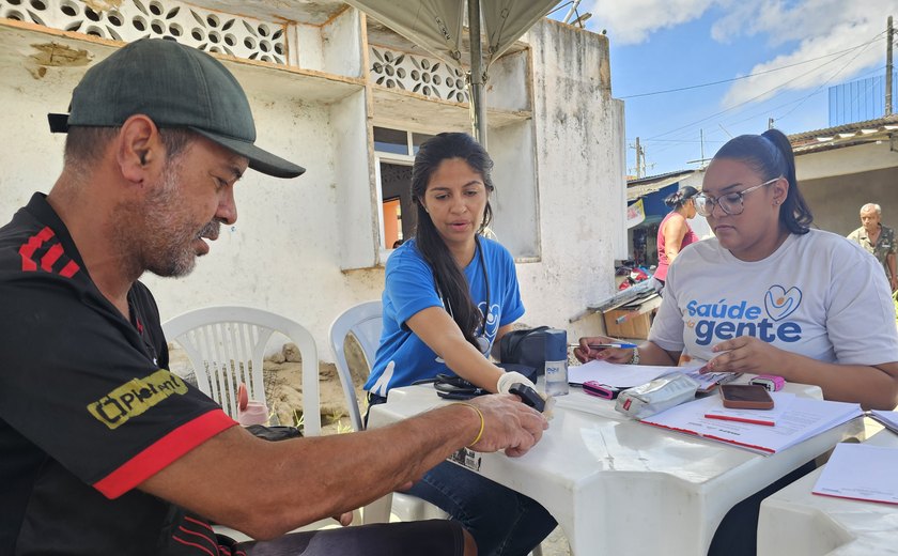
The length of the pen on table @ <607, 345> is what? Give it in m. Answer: 0.135 meters.
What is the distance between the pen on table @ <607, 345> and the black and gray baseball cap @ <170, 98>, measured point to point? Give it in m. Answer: Around 0.883 meters, point to point.
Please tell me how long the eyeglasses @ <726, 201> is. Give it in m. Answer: Probably 0.177 meters.
